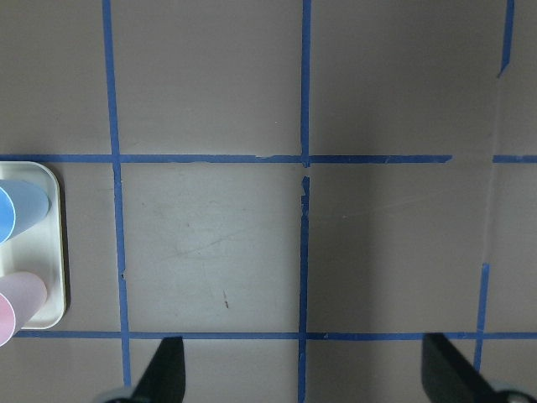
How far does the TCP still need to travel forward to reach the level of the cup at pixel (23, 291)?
0.295 m
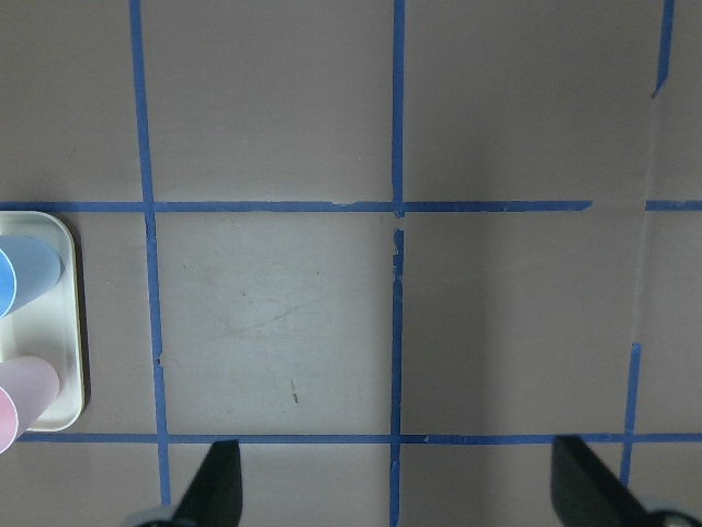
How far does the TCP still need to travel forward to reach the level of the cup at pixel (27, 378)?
0.297 m
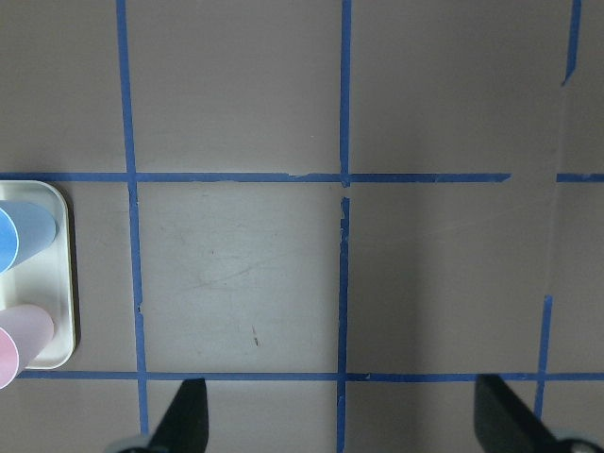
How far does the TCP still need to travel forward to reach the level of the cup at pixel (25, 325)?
0.295 m
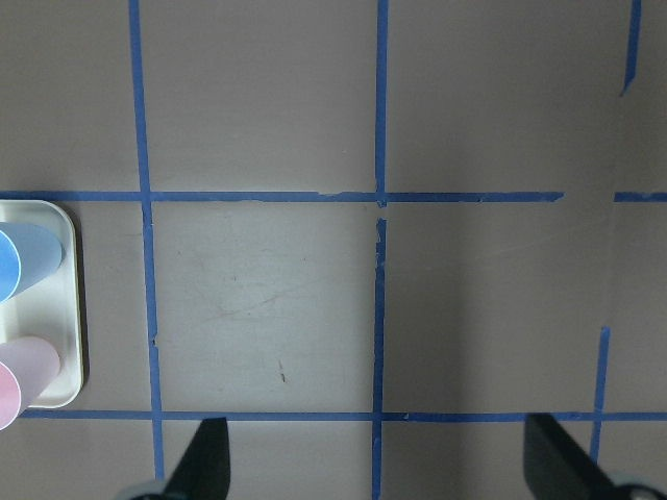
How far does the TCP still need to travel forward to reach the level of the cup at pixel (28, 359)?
0.295 m
